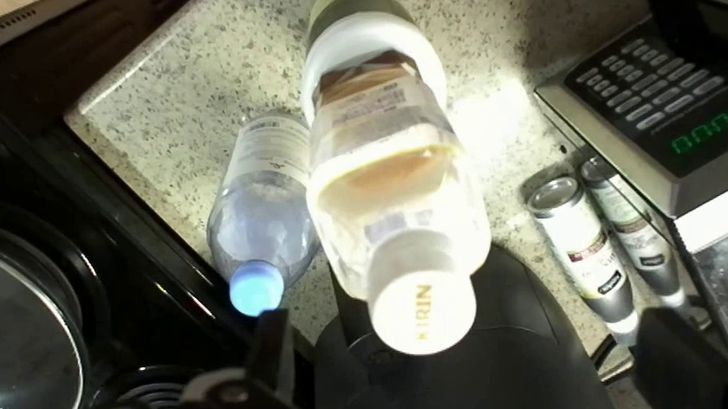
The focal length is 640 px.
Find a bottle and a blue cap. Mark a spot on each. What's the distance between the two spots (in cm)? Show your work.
Bottle: pixel (263, 240), depth ≈ 41.1 cm
Blue cap: pixel (255, 281), depth ≈ 37.6 cm
Difference across the image ≈ 2.6 cm
Depth difference = 41.1 - 37.6 = 3.5 cm
Distance = √(difference across the image² + depth difference²) = √(2.6² + 3.5²) = 4.4 cm
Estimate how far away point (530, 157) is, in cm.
61.5
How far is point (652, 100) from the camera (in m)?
0.42
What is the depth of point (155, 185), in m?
0.61
